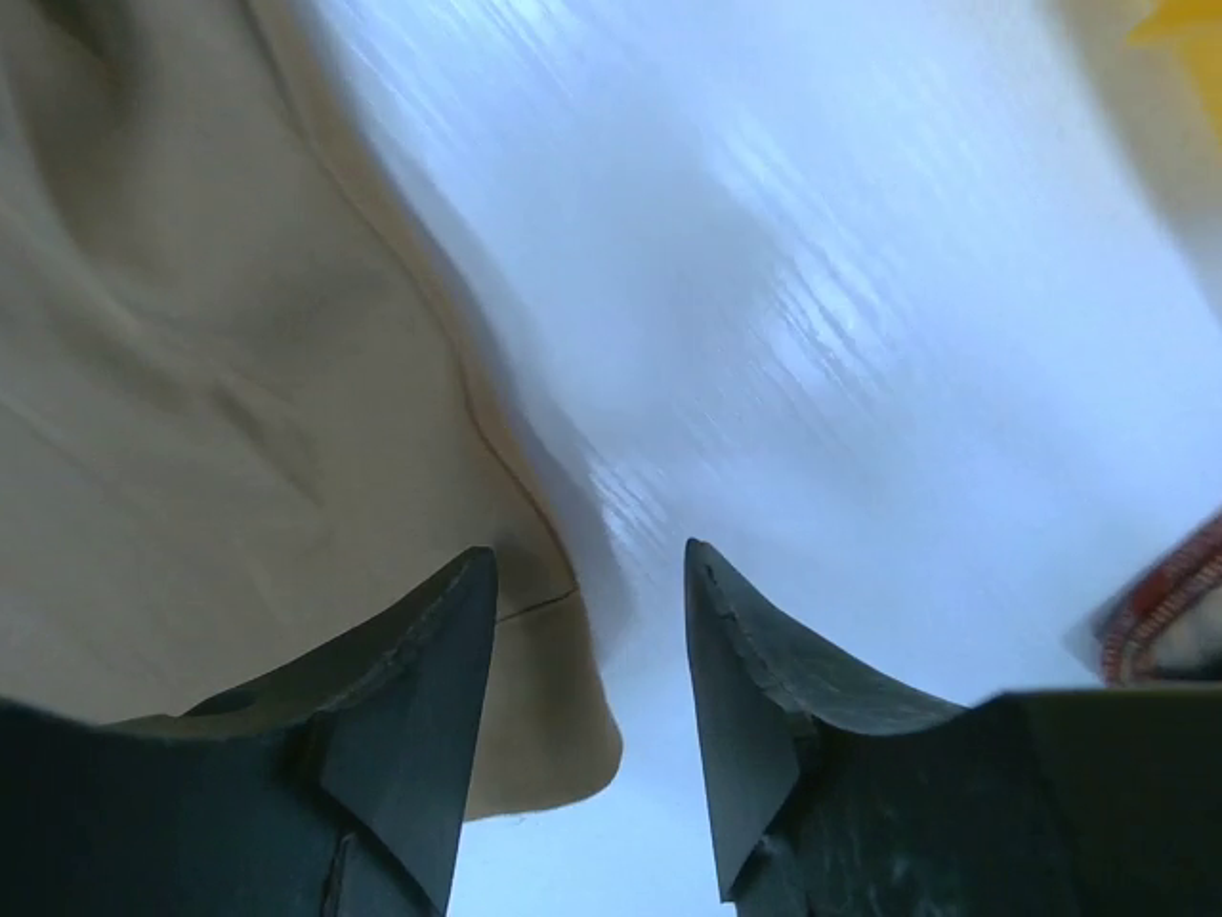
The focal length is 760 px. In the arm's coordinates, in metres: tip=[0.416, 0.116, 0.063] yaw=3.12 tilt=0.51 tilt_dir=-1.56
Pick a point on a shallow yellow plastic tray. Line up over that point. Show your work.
Shallow yellow plastic tray: at (1186, 33)
Going straight down, the gripper lands at: (595, 496)
Gap right in the image ≈ 0.105 m
Gap up in the image ≈ 0.093 m
Image right, in the arm's axes = (cos(yaw), sin(yaw)) = (cos(3.12), sin(3.12)) = (-1.000, 0.022)
Image up, in the arm's axes = (-sin(yaw), cos(yaw)) = (-0.022, -1.000)
Move = gap right · image right + gap up · image up = 0.105 · (-1.000, 0.022) + 0.093 · (-0.022, -1.000) = (-0.107, -0.091) m
Target = tip + move = (0.416, 0.116) + (-0.107, -0.091) = (0.309, 0.025) m
Length of the move = √((-0.107)² + (-0.091)²) = 0.140 m
Lined up before the move (within 0.02 m)? 0.140 ≥ 0.02, so no
